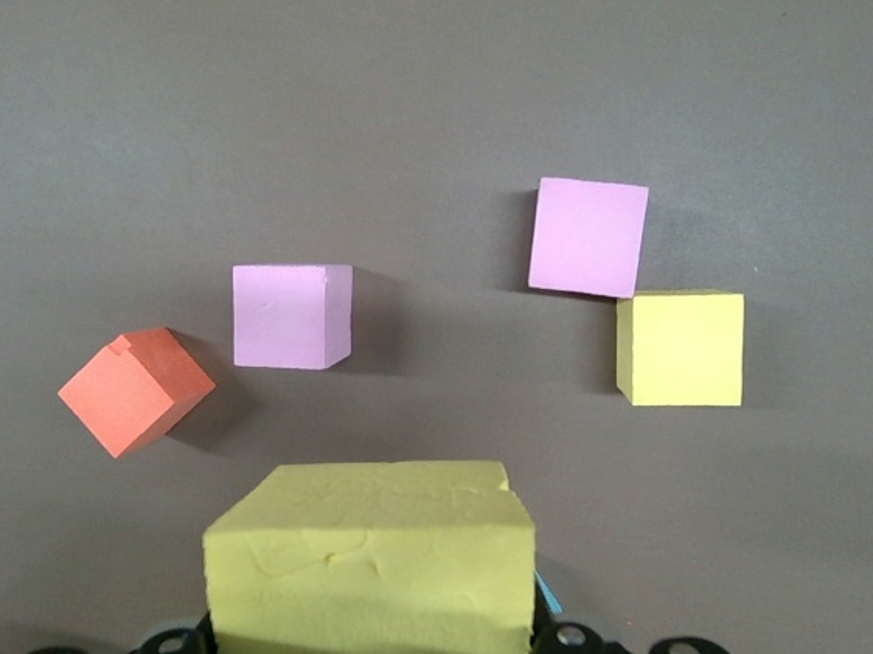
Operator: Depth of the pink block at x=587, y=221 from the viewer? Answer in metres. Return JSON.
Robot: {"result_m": 0.333}
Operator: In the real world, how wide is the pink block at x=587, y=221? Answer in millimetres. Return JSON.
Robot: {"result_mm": 58}
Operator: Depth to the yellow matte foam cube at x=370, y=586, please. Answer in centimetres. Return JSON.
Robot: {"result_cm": 11.1}
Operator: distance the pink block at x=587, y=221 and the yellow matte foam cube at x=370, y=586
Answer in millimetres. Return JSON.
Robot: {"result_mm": 269}
